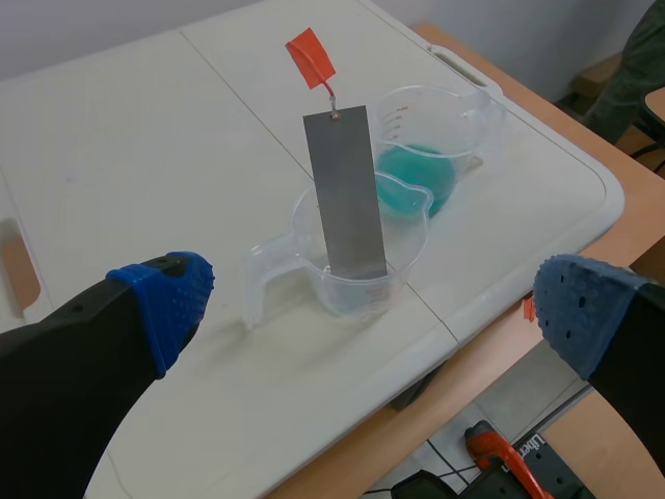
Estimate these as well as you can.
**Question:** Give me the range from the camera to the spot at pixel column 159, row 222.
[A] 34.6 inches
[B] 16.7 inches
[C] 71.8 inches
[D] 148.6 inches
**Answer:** [B]

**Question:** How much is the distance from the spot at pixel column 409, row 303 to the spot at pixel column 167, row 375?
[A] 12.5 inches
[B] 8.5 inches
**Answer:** [B]

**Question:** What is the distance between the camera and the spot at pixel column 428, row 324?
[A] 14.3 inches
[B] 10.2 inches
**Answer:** [A]

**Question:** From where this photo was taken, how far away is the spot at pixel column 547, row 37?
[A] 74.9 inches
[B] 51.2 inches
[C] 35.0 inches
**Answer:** [B]

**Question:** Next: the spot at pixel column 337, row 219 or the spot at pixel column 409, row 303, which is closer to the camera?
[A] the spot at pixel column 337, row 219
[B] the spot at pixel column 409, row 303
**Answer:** [A]

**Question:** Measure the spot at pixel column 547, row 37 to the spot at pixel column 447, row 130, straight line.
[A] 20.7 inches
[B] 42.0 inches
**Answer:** [B]

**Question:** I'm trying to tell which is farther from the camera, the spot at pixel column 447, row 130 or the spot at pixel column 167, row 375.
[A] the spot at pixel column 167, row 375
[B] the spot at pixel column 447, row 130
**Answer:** [B]

